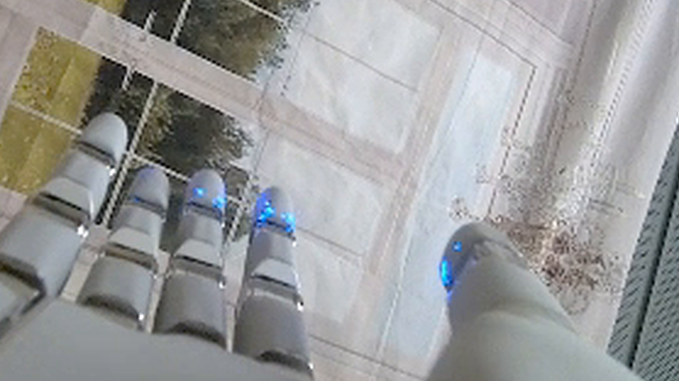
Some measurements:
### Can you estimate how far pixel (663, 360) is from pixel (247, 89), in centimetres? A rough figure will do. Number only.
130

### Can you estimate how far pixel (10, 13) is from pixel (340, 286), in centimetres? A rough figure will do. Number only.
44

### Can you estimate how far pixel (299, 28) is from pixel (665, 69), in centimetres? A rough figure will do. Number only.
53

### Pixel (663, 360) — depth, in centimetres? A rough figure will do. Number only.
144

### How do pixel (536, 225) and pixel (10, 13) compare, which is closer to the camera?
pixel (10, 13)

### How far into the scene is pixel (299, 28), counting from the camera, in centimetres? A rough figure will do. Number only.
62

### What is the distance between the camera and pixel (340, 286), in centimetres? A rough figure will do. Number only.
63

